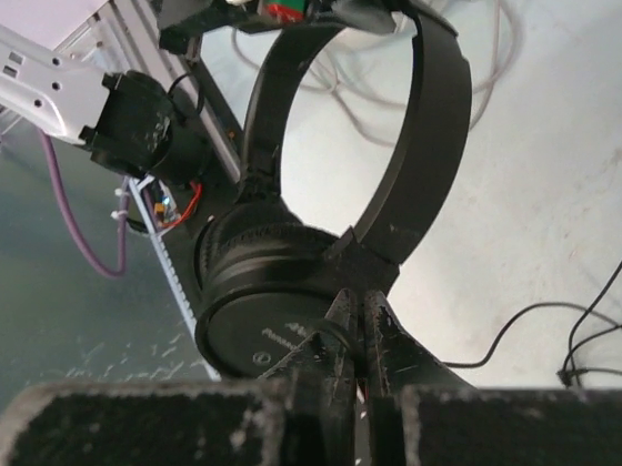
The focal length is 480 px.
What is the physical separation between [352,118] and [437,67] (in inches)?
13.33

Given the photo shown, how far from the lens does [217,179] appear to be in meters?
0.532

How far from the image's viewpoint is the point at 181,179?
1.721 ft

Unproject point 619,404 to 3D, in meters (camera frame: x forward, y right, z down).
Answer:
(0.031, 0.021, 0.012)

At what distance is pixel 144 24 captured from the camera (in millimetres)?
652

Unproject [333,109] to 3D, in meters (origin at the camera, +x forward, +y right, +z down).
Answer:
(0.497, 0.025, -0.128)

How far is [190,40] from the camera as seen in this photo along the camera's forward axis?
18.0cm

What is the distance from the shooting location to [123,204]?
23.01 inches

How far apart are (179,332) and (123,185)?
0.195 meters

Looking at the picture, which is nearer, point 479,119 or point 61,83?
point 61,83

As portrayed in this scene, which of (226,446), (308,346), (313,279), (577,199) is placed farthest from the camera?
(577,199)

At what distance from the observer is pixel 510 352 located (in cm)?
37.2

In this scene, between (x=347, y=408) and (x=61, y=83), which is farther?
(x=61, y=83)

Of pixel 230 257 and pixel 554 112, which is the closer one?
pixel 230 257

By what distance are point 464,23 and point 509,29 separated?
44 mm

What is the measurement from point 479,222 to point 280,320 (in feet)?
0.939

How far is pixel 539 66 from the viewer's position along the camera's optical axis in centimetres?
41.3

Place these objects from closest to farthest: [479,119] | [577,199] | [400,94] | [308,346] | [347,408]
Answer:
[347,408], [308,346], [577,199], [479,119], [400,94]

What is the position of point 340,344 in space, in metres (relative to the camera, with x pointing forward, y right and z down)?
(0.096, 0.006, 0.023)

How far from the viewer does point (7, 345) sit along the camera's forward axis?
623mm

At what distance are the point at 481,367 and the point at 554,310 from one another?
0.249 ft

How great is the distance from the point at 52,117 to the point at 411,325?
336mm

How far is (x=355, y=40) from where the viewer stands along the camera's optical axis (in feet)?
1.557
